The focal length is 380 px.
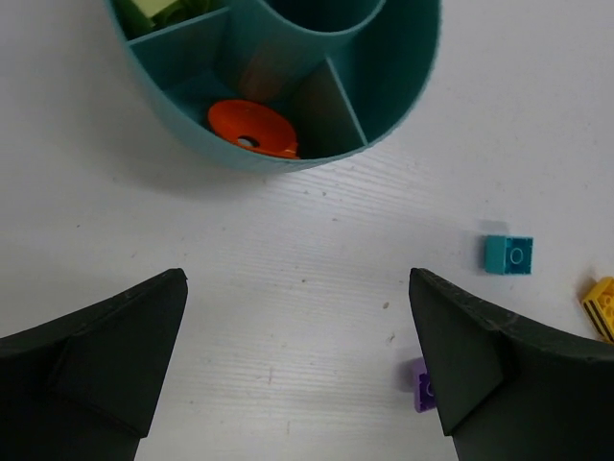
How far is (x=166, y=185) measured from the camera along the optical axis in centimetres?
23.0

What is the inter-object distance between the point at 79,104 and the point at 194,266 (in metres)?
0.114

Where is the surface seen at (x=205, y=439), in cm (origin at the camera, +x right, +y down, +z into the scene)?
(-6.9, 13.5, 24.7)

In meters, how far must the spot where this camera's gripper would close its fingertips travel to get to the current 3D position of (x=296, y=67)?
0.096

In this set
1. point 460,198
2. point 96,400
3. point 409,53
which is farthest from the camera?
point 460,198

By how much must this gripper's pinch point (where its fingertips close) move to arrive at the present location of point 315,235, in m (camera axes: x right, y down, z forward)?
(0.010, -0.016, 0.117)

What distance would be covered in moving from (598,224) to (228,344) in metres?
0.370

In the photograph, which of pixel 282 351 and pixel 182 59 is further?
pixel 282 351

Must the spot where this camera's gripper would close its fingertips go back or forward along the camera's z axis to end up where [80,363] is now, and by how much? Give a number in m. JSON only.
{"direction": "back", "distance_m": 0.066}

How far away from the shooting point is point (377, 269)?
28.5 cm

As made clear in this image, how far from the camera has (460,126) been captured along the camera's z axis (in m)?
0.305

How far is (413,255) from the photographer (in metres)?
0.296

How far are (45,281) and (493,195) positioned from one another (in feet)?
1.090

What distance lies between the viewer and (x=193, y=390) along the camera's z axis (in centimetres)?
24.2

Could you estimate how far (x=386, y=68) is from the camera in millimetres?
216

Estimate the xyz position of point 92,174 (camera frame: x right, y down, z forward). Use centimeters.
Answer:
(-12.6, -3.6, 21.6)

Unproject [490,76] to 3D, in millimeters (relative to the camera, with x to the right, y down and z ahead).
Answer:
(152, -134, 313)

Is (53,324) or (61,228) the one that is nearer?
(53,324)

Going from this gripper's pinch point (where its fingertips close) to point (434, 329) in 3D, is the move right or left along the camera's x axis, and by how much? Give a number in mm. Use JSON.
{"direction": "right", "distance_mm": 46}

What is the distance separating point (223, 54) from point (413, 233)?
0.188m

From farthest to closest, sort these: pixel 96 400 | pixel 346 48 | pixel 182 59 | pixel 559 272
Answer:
pixel 559 272, pixel 346 48, pixel 182 59, pixel 96 400

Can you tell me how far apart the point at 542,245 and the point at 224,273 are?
11.37 inches

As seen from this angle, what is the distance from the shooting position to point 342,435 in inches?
11.11

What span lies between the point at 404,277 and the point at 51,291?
0.774 ft

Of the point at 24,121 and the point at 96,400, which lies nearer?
the point at 96,400

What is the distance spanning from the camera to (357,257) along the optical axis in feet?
0.914

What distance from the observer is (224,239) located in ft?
0.802
